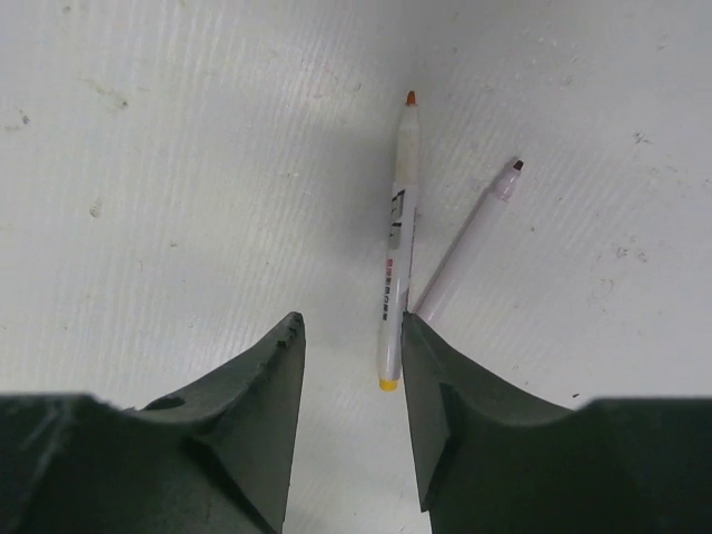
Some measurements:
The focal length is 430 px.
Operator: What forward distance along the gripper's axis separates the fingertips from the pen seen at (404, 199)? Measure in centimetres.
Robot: 5.4 cm along the approach axis.
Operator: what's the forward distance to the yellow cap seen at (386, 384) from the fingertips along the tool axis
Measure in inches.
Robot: I'd say 0.4 in.
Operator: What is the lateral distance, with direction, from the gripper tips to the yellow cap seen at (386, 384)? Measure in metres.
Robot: Around 0.016 m to the right.
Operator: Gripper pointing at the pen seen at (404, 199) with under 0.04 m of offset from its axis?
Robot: Yep
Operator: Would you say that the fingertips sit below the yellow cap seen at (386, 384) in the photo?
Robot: Nope.
